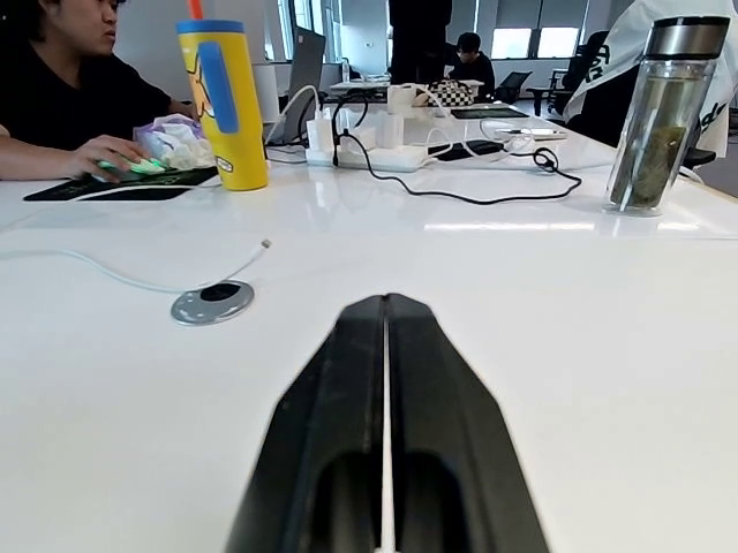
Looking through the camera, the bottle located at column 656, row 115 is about 0.349 m away.
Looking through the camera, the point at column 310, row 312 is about 0.250 m away.
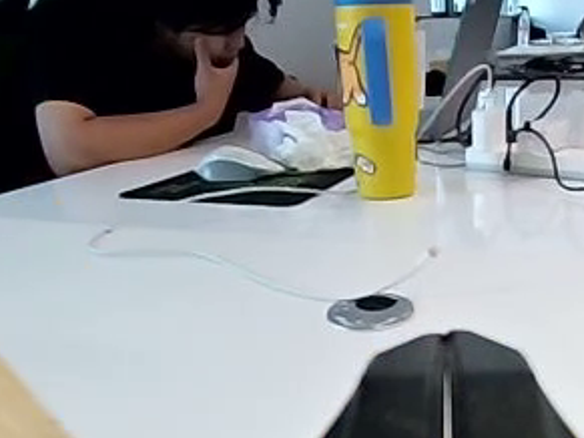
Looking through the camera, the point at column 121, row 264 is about 0.553 m away.
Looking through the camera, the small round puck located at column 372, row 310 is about 0.394 m away.
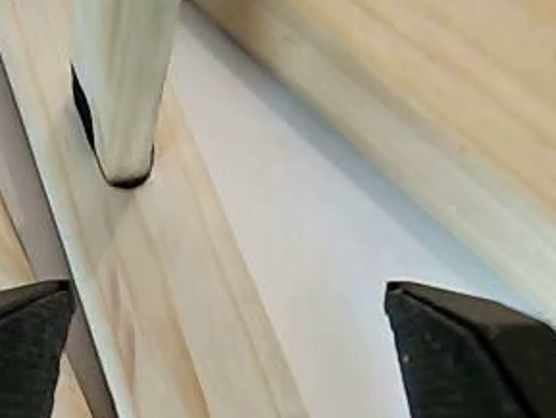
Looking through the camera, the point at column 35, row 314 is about 0.080 m away.
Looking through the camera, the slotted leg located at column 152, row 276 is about 0.124 m away.
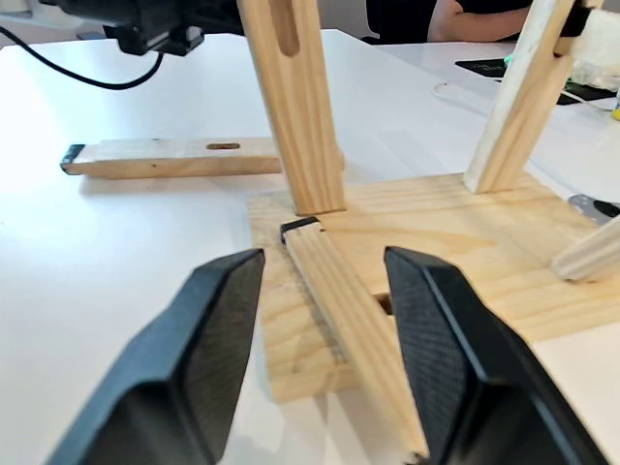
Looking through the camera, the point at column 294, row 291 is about 0.152 m away.
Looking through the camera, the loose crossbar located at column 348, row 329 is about 0.128 m away.
